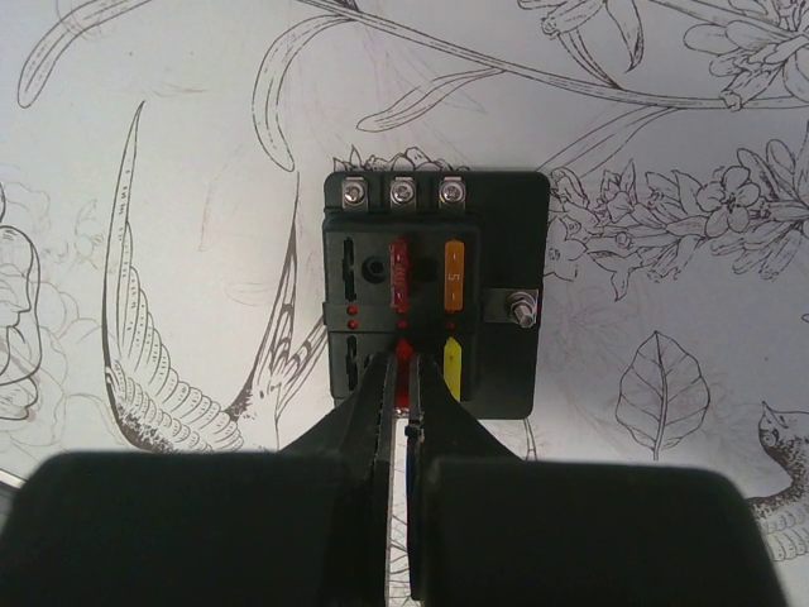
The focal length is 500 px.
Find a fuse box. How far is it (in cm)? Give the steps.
Location: (506, 271)
Edge pixels: (325, 291), (541, 296)
Apparent size = √((541 − 325)² + (296 − 291)²) = 216 px
Actual size ≈ 6.9 cm
Depth = focal length × actual size / apparent size = 500 × 6.9 / 216 = 16.0 cm
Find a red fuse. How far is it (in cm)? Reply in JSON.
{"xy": [405, 362], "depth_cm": 13.4}
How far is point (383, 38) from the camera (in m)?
0.148
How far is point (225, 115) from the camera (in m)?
0.156
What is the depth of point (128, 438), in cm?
19.1
